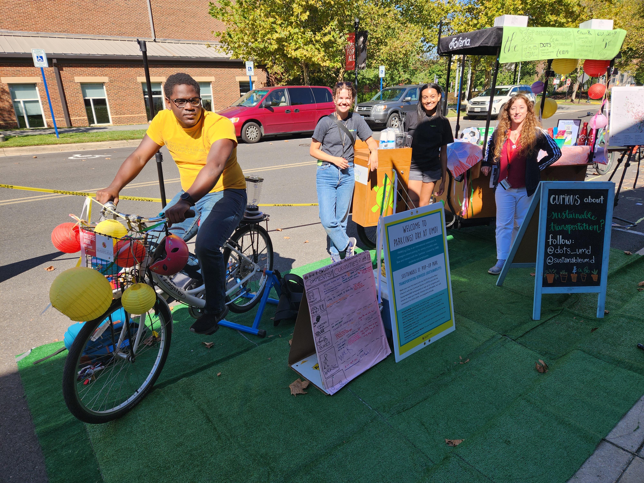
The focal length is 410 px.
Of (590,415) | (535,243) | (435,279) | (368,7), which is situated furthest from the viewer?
(368,7)

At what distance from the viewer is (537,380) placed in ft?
9.98

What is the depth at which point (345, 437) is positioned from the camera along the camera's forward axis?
8.41ft

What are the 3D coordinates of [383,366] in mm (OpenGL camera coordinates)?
(482, -978, -3215)

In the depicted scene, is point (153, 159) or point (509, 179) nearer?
point (509, 179)

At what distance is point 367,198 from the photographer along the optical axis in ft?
16.0

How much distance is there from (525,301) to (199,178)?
3.41m

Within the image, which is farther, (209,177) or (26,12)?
(26,12)

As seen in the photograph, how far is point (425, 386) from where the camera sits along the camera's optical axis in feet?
9.80

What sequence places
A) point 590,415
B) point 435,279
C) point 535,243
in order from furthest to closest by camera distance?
point 535,243
point 435,279
point 590,415

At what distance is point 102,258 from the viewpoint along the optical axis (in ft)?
7.68

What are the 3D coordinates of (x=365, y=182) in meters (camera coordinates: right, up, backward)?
(0.50, 0.68, -4.80)

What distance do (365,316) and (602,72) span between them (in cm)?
601

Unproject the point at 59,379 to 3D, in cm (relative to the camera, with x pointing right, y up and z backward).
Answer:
(-199, -104, -312)

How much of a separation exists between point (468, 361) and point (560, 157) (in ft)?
9.33

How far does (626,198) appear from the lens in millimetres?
8062

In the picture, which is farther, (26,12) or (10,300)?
(26,12)

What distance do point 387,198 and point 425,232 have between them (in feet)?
5.38

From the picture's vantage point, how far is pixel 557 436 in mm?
2545

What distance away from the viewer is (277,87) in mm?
16344

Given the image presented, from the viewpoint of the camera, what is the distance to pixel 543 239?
391 centimetres

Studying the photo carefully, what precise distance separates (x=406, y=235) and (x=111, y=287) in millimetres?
2078

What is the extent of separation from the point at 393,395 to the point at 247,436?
103 cm
